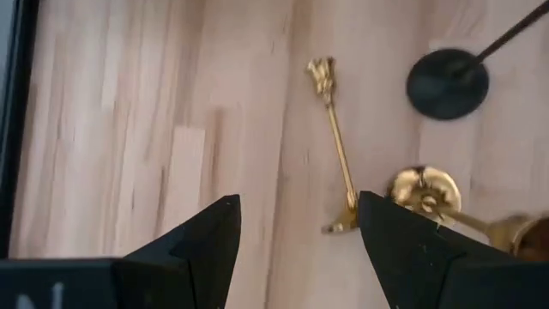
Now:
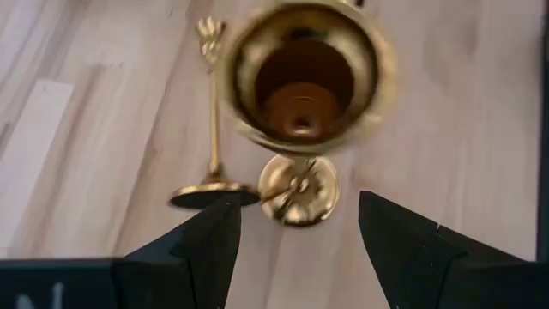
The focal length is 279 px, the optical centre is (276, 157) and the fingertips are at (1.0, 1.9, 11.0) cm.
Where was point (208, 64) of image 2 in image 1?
[324, 101]
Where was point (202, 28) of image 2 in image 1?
[314, 71]
